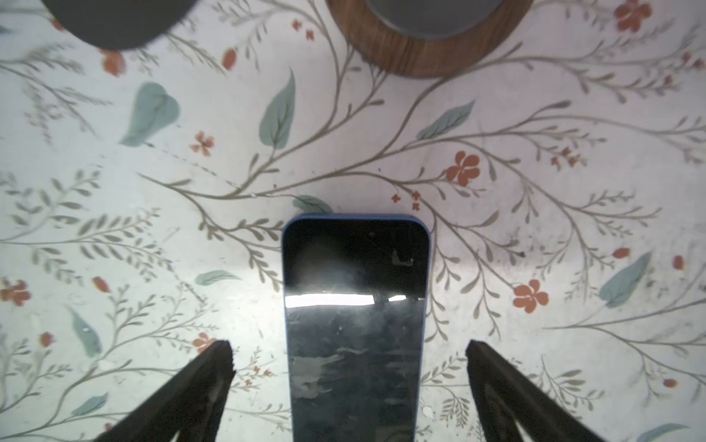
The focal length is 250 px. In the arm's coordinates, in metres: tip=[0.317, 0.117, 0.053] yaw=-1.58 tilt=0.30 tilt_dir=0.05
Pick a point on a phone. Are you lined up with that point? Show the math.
Phone: at (355, 325)
Where the gripper would land: (352, 312)
Error right in the picture ≈ 0.002 m
Error up in the picture ≈ -0.007 m
Picture right, in the arm's axes = (cos(yaw), sin(yaw)) = (cos(-1.58), sin(-1.58)) = (-0.009, -1.000)
Picture up, in the arm's axes = (-sin(yaw), cos(yaw)) = (1.000, -0.009)
Move = error right × picture right + error up × picture up = 0.002 × (-0.009, -1.000) + (-0.007) × (1.000, -0.009) = (-0.007, -0.002) m
New position = tip + move = (0.317, 0.117) + (-0.007, -0.002) = (0.310, 0.115) m
Length of the move = √((-0.007)² + (-0.002)²) = 0.007 m
Lined up (within 0.02 m)? 0.007 < 0.02, so yes
